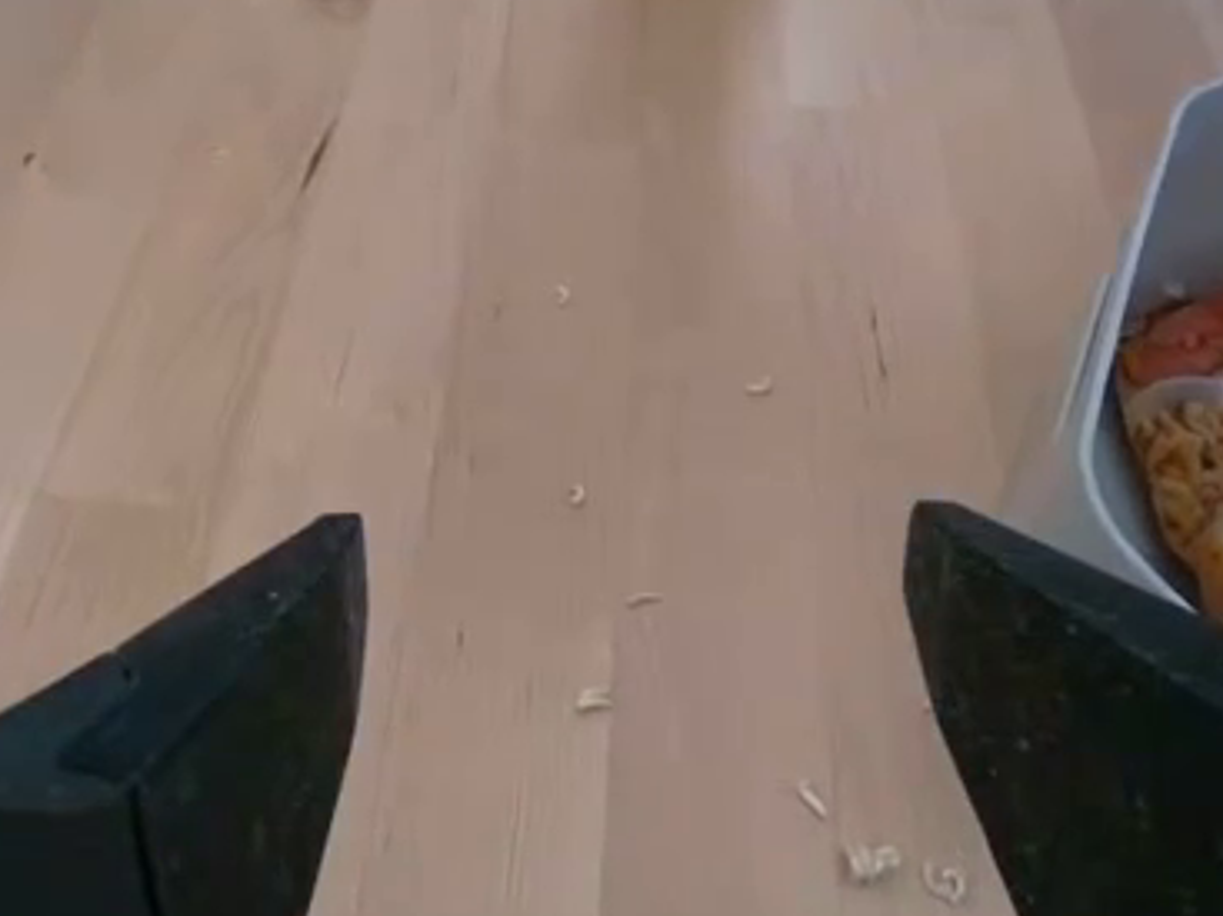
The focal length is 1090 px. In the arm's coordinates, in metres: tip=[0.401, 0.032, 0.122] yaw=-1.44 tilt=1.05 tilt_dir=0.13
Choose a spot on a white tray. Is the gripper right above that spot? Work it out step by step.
White tray: at (1164, 294)
Spot straight below the gripper: (586, 908)
Gap right in the picture ≈ 0.145 m
Gap up in the picture ≈ 0.131 m
Picture right, in the arm's axes = (cos(yaw), sin(yaw)) = (cos(-1.44), sin(-1.44)) = (0.130, -0.991)
Picture up, in the arm's axes = (-sin(yaw), cos(yaw)) = (0.991, 0.130)
Move = gap right × picture right + gap up × picture up = 0.145 × (0.130, -0.991) + 0.131 × (0.991, 0.130) = (0.149, -0.127) m
New position = tip + move = (0.401, 0.032) + (0.149, -0.127) = (0.550, -0.095) m
Distance to move = √(0.149² + (-0.127)²) = 0.196 m
Lined up (within 0.02 m)? 0.196 ≥ 0.02, so no
